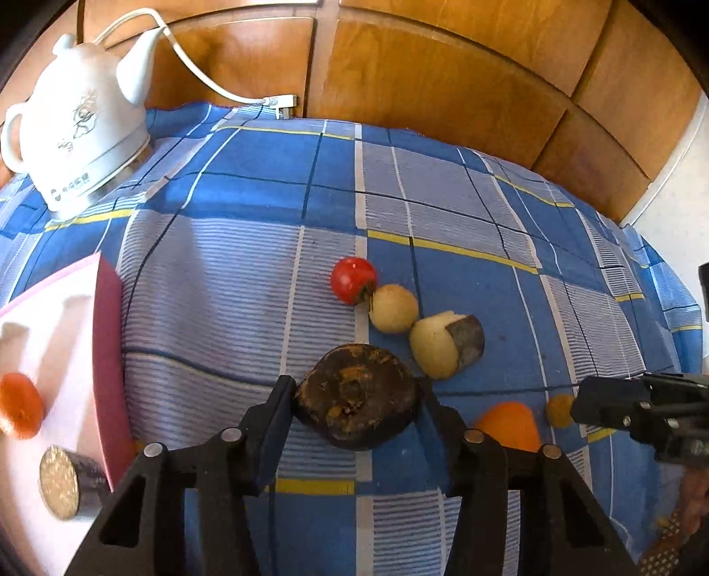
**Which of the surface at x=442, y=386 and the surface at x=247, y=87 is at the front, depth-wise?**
surface at x=442, y=386

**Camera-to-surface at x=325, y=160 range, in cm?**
23.5

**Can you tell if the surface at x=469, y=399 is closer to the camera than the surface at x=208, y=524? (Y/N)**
N

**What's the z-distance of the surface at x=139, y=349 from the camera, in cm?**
9.9

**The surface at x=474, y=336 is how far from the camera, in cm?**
12.4

